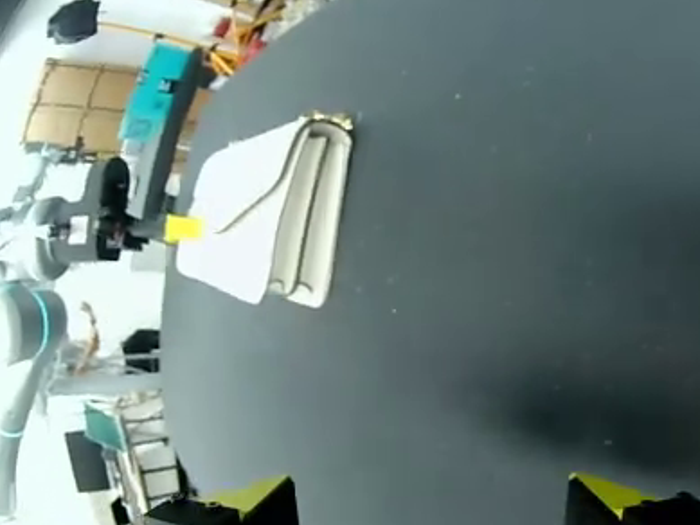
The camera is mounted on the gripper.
The real-world distance between the spot at (x=114, y=425) and the bag at (x=267, y=213) is approximately 2.12 metres.
Seen from the camera, the spot at (x=143, y=196) lies further off than the spot at (x=465, y=346) by about 1.08 metres.
Looking through the camera, the bag at (x=267, y=213) is about 0.26 metres away.
Relative to the camera, the spot at (x=511, y=423) sits at a depth of 0.16 metres.
In this photo, of the spot at (x=305, y=196) and the spot at (x=479, y=495), the more distant one is the spot at (x=305, y=196).
Measured from the camera, the farther of the spot at (x=305, y=74) and the spot at (x=114, y=425) is the spot at (x=114, y=425).
